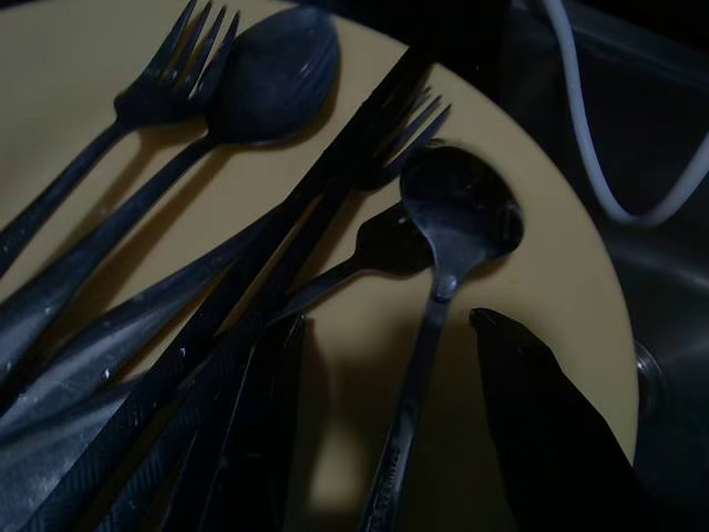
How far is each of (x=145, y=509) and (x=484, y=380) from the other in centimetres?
6.4

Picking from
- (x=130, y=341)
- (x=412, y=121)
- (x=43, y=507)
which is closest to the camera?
(x=43, y=507)

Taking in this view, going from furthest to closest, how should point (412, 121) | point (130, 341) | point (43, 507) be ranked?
point (412, 121), point (130, 341), point (43, 507)

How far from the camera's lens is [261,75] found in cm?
13.6

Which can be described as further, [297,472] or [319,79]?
[319,79]

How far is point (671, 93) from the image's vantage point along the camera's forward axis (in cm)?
30.4

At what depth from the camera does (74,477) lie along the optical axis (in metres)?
0.071

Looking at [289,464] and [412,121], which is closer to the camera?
[289,464]

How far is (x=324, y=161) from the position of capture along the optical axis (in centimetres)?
11.5

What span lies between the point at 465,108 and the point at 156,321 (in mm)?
108

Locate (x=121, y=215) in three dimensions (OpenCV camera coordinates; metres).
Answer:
(-0.059, -0.009, 0.111)

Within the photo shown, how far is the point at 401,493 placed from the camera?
7.8 centimetres

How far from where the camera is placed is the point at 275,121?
0.134 meters

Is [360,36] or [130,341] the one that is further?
[360,36]

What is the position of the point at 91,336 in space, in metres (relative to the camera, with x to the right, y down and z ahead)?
(-0.055, 0.018, 0.091)

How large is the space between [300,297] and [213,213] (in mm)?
39

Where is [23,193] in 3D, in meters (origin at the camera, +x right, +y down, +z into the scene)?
(-0.083, -0.014, 0.110)

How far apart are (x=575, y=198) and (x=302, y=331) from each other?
9.6cm

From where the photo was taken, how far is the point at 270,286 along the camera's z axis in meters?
0.099

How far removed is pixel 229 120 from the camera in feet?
0.432

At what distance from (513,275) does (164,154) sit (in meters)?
0.106

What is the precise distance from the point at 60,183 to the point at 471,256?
0.345 feet

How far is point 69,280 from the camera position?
0.332 feet
